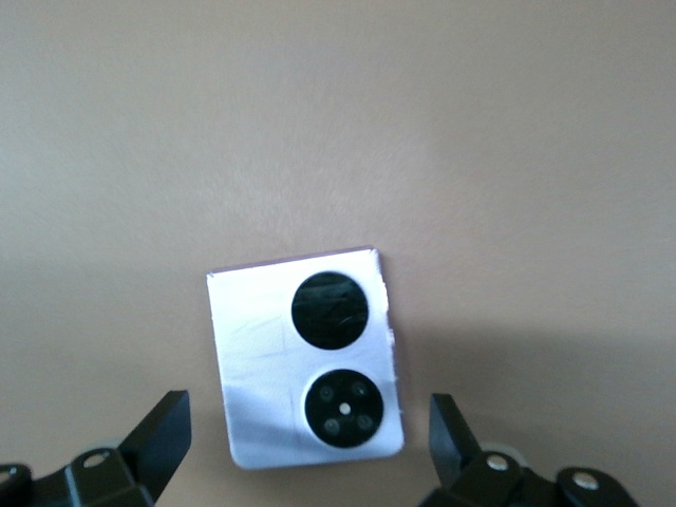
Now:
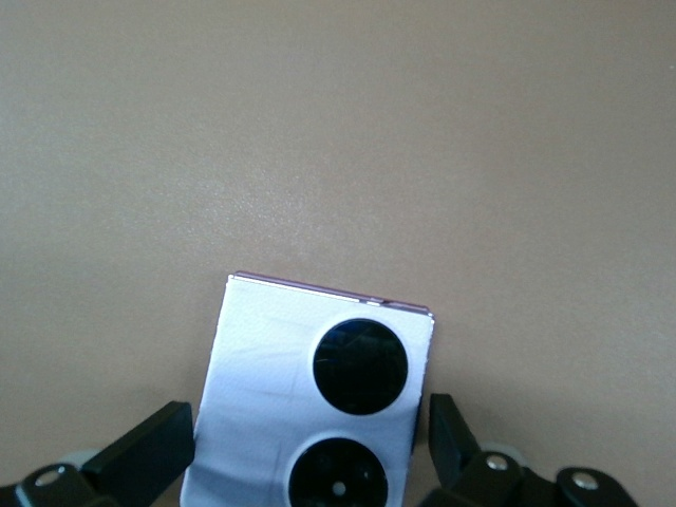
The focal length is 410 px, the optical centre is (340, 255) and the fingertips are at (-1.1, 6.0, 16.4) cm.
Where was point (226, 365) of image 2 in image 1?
[229, 345]
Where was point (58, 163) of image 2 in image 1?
[77, 194]
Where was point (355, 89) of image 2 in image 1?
[310, 82]
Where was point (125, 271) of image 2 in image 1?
[148, 276]
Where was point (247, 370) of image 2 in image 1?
[245, 343]
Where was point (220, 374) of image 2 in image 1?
[226, 353]
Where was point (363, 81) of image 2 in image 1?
[317, 74]
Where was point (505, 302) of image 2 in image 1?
[472, 253]
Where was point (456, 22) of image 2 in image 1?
[393, 0]
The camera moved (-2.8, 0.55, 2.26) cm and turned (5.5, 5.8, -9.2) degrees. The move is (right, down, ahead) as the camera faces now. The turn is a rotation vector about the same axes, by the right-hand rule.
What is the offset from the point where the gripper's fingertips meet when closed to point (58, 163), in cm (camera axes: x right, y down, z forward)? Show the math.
Match in image 1: (77, 194)
Lens distortion: small
Corrected for the turn = (77, 194) rotated by (-5.5, -5.8, 9.2) degrees = (30, 184)
Disparity in x = 30 - 58 = -28 px
Pixels from centre = 30 - 340 = -310 px
Depth = (focal length × move right - pixels from centre × move ahead) / disparity = (410 × (-2.8) - (-310) × 2.26) / (-28) = (-1148 - (-700.6)) / (-28) = -447.4 / (-28) = 16.0 cm
Right of the camera ≈ -11.2 cm
Down from the camera ≈ -3.6 cm
From the fingertips = (right, down, depth) - fingertips = (-11.2, -3.6, 16.0) - (-1.1, 6.0, 16.4) = (-10.1, -9.6, -0.4) cm
Is that point where the fingertips would close? no
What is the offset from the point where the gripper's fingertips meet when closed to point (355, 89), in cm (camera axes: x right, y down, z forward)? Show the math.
Match in image 1: (310, 82)
Lens distortion: small
Corrected for the turn = (310, 82) rotated by (-5.5, -5.8, 9.2) degrees = (294, 120)
Disparity in x = 294 - 355 = -61 px
Pixels from centre = 294 - 340 = -46 px
Depth = (focal length × move right - pixels from centre × move ahead) / disparity = (410 × (-2.8) - (-46) × 2.26) / (-61) = (-1148 - (-103.96)) / (-61) = -1044.04 / (-61) = 17.1 cm
Right of the camera = (x - centre x) × depth / focal length = (355 - 340) × 17.1 / 410 = 0.6 cm
Down from the camera = (y - centre y) × depth / focal length = (89 - 255) × 17.1 / 410 = -6.9 cm
From the fingertips = (right, down, depth) - fingertips = (0.6, -6.9, 17.1) - (-1.1, 6.0, 16.4) = (1.7, -12.9, 0.7) cm
Is that point where the fingertips would close? no
